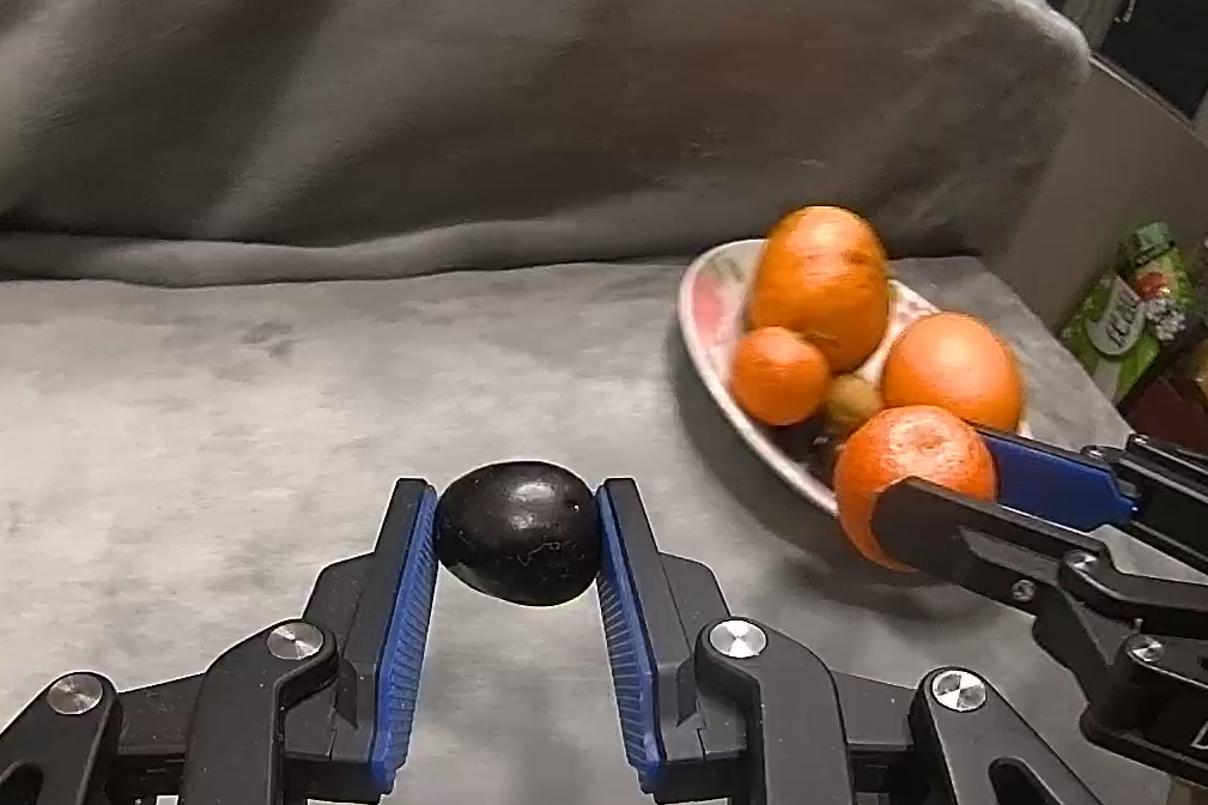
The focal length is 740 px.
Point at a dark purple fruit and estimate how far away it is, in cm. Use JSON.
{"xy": [520, 531], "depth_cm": 10.6}
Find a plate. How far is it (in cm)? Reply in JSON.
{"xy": [705, 307], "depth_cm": 29.2}
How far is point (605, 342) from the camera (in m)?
0.30
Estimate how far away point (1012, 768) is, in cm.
5.1
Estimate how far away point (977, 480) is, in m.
0.14
